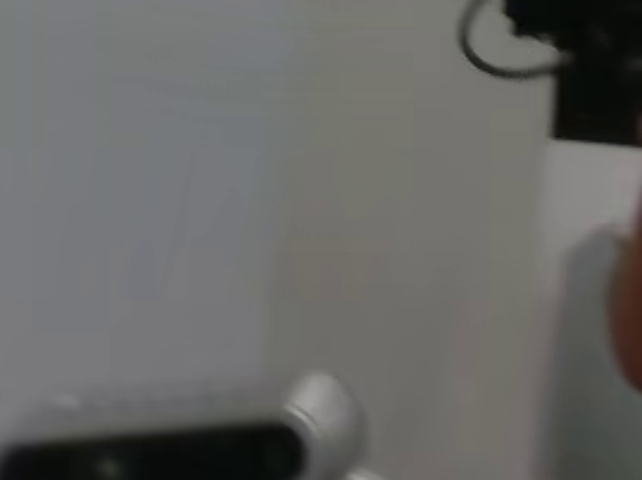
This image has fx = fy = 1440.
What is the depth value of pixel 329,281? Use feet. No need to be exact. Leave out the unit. 6
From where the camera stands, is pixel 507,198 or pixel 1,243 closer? pixel 1,243
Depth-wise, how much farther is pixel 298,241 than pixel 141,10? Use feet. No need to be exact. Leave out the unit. 3
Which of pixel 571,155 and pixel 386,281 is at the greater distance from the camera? pixel 571,155
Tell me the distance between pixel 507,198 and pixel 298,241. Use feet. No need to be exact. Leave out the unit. 1
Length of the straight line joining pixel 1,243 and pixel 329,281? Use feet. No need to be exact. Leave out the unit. 3
